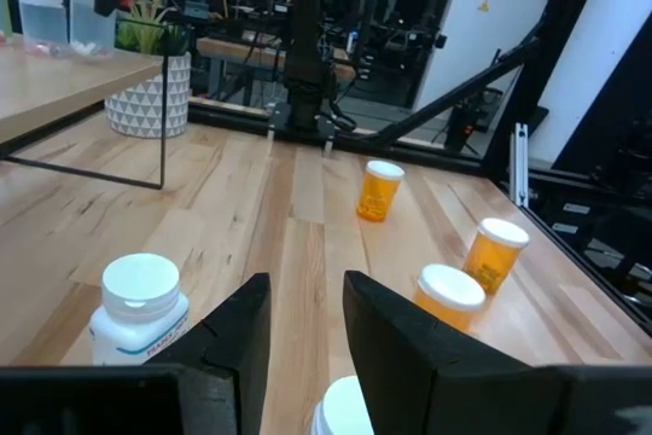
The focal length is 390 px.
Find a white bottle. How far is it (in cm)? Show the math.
Pixel: (139, 319)
Opposite edges: (98, 308), (187, 308)
Apparent size = 187 - 98 = 89 px
Physical size: about 4.6 cm
Depth = focal length * physical size / apparent size = 390 * 4.6 / 89 = 20.2 cm
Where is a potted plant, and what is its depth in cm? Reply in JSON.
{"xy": [134, 106], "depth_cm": 58.8}
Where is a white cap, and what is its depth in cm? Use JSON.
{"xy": [444, 283], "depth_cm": 27.4}
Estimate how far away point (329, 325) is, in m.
0.32
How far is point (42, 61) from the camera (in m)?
0.32
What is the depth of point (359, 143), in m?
0.72
